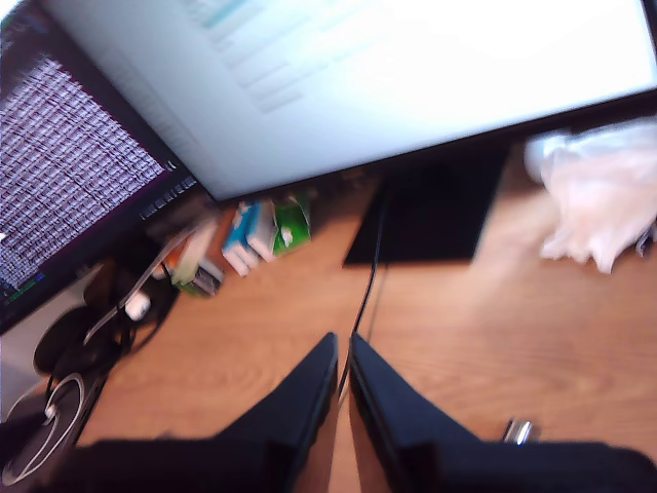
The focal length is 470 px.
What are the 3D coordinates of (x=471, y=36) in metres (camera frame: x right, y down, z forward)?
(0.095, -0.145, 0.324)

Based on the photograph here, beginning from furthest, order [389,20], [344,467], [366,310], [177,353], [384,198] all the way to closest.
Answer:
[177,353] > [384,198] > [366,310] > [344,467] > [389,20]

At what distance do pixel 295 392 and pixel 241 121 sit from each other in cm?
45.5

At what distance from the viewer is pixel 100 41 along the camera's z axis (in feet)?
1.691

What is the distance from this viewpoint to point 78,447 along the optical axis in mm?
720

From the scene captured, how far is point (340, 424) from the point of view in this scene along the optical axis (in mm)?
443

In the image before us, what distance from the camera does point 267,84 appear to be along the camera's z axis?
448 millimetres

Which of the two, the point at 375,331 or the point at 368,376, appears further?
the point at 375,331

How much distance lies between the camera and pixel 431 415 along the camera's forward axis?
0.087 meters

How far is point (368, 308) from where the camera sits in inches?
20.49

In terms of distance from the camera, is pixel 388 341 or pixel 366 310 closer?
pixel 388 341

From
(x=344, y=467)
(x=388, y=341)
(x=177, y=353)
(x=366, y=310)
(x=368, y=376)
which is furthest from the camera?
(x=177, y=353)

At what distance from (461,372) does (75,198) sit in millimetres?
635

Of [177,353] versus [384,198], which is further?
[177,353]

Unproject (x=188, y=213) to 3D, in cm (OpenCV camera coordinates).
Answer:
(-29.0, -6.6, 92.7)

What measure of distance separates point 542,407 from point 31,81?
0.690 meters

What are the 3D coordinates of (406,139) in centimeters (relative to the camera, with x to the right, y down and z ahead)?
(6.4, -9.6, 41.8)

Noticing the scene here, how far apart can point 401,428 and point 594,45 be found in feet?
0.996

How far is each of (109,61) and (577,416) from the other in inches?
22.61

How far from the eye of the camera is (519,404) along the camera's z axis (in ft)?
1.145

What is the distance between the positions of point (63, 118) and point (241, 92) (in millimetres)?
329

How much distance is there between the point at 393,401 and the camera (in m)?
0.091

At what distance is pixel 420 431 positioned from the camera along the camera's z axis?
0.263ft
